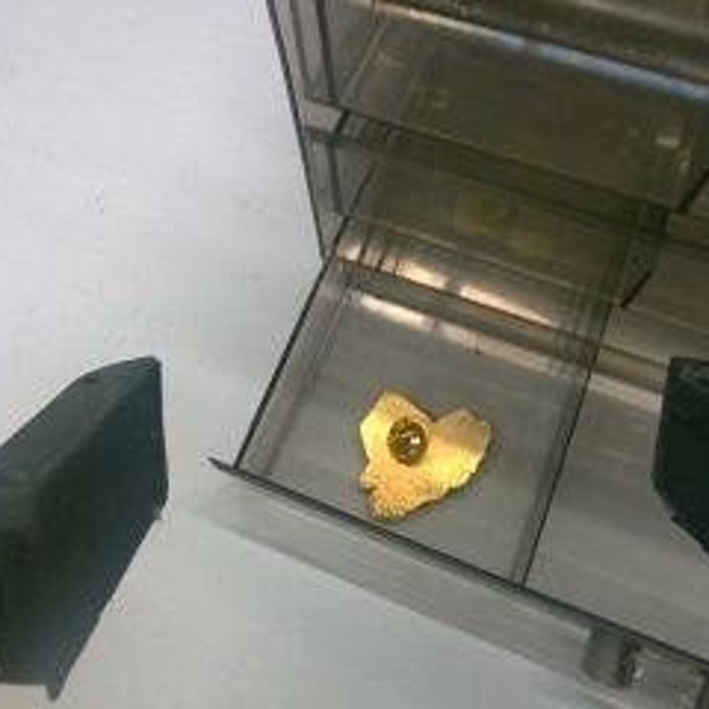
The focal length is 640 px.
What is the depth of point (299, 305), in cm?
19.9
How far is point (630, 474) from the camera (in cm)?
17.2
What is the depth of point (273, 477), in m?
0.179
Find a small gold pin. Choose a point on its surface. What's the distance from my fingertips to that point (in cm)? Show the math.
Where the fingertips would meet: at (401, 391), depth ≈ 11.2 cm
Small gold pin: at (423, 450), depth ≈ 17.6 cm
Forward = object depth - fingertip depth = 17.6 - 11.2 = 6.4 cm
Right of the fingertips ≈ 1.1 cm
Down from the fingertips ≈ 2.0 cm
Straight-line distance = sqrt(forward^2 + right^2 + down^2) = sqrt(6.4^2 + 1.1^2 + 2.0^2) = 6.8 cm
